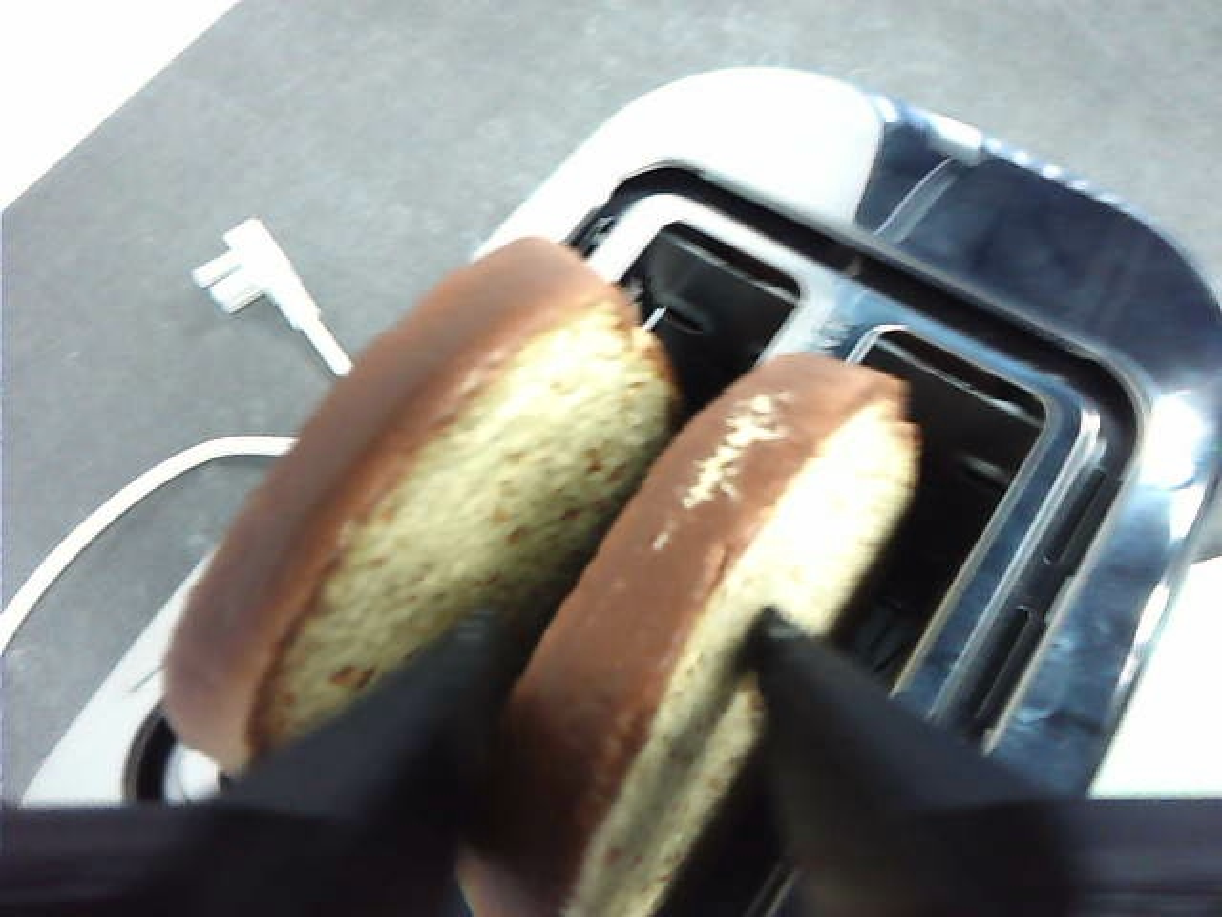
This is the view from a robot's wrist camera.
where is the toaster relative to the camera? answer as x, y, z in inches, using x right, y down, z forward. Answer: (1.3, -2.1, 7.4)
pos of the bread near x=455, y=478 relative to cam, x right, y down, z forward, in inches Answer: (-1.1, 0.1, 5.4)
